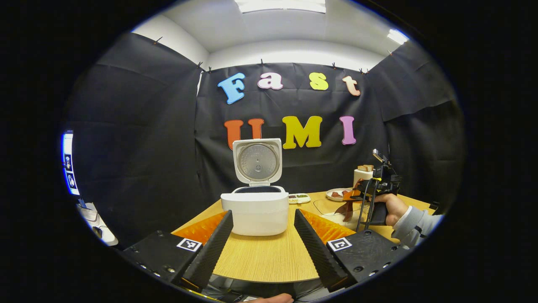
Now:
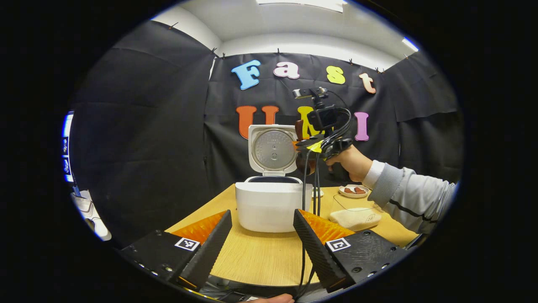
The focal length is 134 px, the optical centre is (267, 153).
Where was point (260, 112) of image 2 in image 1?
[247, 125]
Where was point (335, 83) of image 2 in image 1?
[318, 90]
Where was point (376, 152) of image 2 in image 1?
[364, 154]
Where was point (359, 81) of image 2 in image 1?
[342, 84]
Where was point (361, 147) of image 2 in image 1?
[348, 151]
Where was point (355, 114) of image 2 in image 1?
[341, 119]
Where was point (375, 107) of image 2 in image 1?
[361, 110]
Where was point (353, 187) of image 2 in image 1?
[341, 191]
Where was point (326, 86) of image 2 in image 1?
[310, 94]
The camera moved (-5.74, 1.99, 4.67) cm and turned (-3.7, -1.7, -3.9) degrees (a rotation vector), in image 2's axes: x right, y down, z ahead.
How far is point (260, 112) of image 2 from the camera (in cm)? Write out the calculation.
In image 1: (247, 125)
Lens distortion: too large to triangulate
Depth ≈ 93.3 cm
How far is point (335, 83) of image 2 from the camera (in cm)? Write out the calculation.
In image 1: (318, 90)
Lens distortion: too large to triangulate
Depth ≈ 87.4 cm
